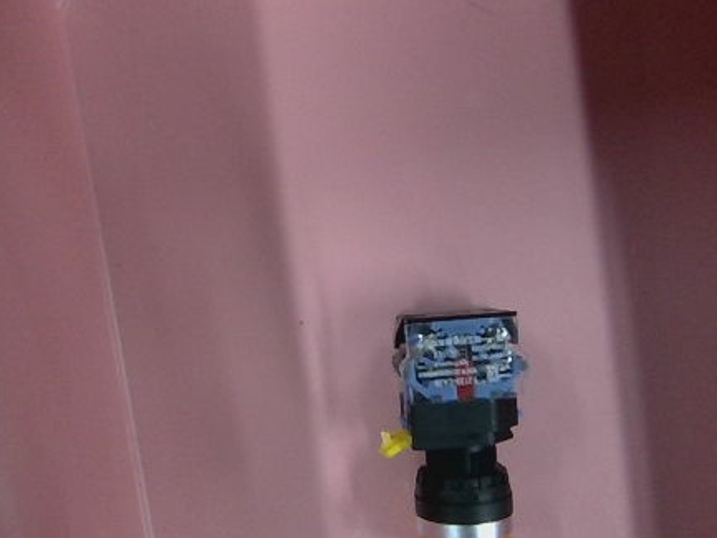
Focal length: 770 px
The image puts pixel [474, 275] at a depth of 24.5 centimetres.
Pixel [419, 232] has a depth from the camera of 24.4 centimetres.
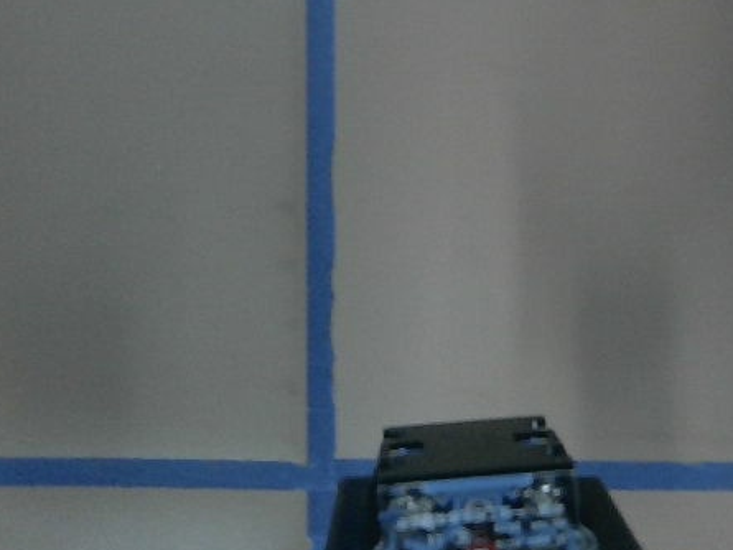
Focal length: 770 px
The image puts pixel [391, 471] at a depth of 13.1 centimetres.
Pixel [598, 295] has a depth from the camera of 24.9 centimetres.
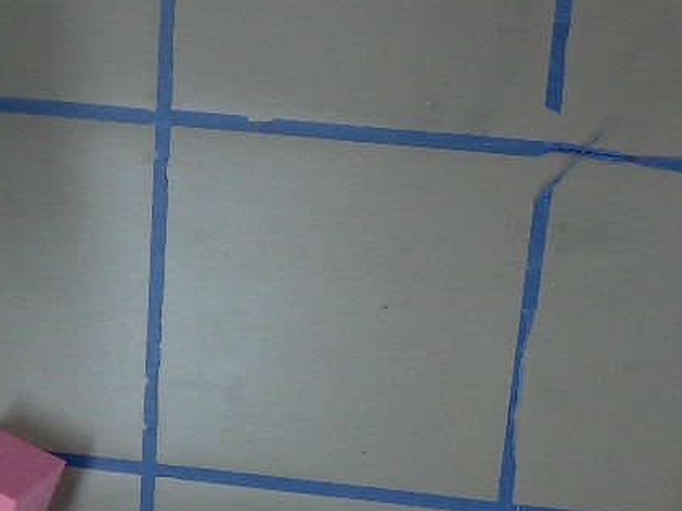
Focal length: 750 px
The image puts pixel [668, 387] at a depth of 46.0 centimetres.
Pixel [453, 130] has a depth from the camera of 46.1 centimetres.
